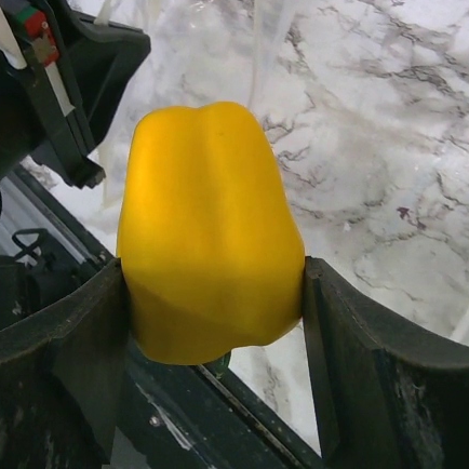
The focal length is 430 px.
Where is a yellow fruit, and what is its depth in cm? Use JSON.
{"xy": [211, 246], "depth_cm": 12.6}
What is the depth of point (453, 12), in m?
0.311
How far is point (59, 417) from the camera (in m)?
0.073
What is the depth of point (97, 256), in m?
0.515
